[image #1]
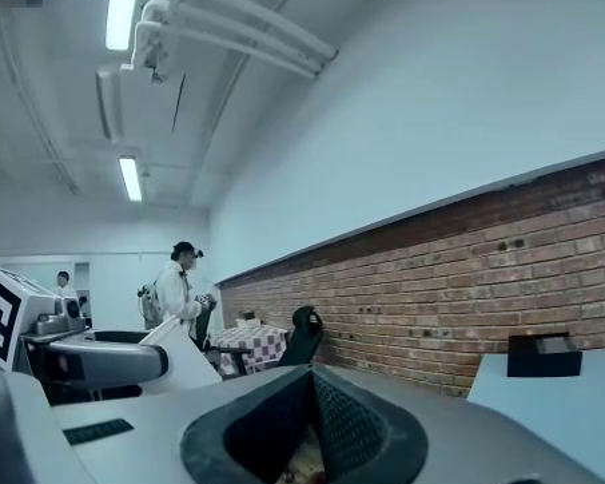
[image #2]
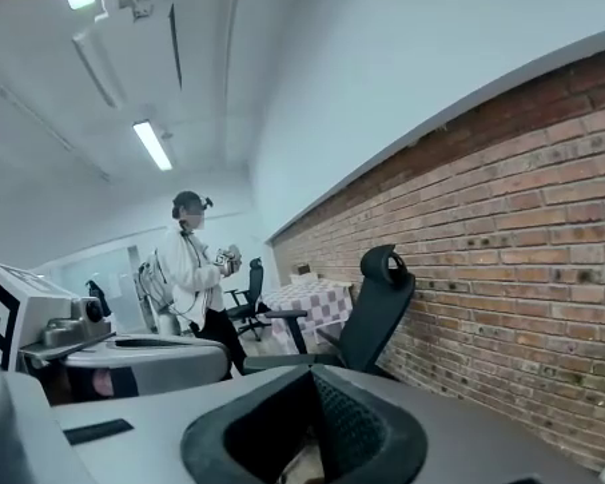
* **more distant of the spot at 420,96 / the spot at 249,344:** The spot at 249,344.
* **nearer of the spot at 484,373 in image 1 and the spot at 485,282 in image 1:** The spot at 484,373 in image 1.
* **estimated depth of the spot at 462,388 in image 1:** 62.0 cm.
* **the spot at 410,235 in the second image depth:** 91.9 cm.
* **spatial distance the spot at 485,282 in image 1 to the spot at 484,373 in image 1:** 36.5 cm.
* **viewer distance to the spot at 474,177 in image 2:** 58.3 cm.
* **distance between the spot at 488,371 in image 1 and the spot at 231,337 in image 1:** 185.7 cm.
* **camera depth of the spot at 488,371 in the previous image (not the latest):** 46.3 cm.
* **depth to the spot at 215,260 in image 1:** 369.6 cm.
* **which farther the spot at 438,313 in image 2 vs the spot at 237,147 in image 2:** The spot at 237,147 in image 2.
